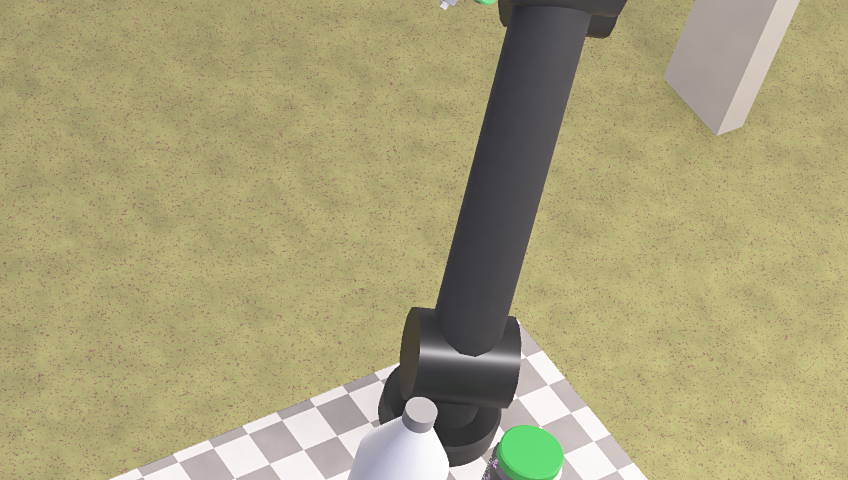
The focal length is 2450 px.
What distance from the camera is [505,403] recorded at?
2.55 meters

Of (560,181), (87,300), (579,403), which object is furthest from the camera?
(560,181)

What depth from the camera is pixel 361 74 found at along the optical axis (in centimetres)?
429.0

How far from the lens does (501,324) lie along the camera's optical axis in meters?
2.51

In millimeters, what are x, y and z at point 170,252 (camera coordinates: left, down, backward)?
(405, 20, -3917)

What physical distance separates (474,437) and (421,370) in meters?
0.13

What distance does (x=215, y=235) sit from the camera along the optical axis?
13.002ft

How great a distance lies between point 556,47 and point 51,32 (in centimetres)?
203.4

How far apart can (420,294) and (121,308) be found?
1.616ft

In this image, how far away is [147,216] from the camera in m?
3.96

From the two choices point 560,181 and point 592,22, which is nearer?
point 592,22

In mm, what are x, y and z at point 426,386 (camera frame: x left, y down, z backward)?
(-3, 150, -2516)

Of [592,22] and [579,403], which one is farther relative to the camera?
[579,403]

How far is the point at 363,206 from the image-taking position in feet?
13.39

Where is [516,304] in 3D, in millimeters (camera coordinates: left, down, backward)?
(-151, 106, -4011)

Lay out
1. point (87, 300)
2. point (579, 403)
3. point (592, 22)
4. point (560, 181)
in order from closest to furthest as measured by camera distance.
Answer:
point (592, 22), point (579, 403), point (87, 300), point (560, 181)

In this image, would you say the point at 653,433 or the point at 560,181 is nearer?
the point at 653,433

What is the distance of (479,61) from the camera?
4381mm

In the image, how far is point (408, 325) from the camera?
2.57m

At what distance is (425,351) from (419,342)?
0.039ft

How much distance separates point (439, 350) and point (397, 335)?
4.604ft

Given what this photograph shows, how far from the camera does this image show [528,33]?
2.31 meters

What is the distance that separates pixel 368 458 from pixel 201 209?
1.77 metres
